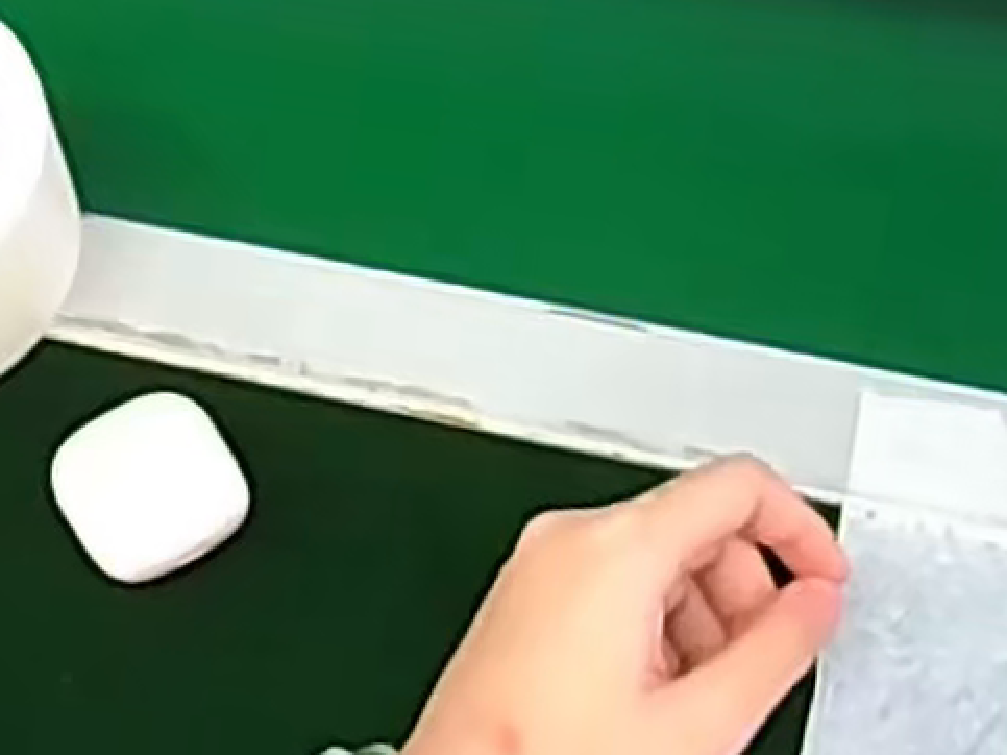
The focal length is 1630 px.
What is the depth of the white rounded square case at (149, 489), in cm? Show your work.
Opposite edges: (71, 534), (228, 441)
True size ≈ 4.9 cm
Size in pixels = √((228 − 71)² + (534 − 441)²) = 182 px
Distance = focal length × true size ÷ size in pixels = 1630 × 4.9 ÷ 182 = 43.9 cm
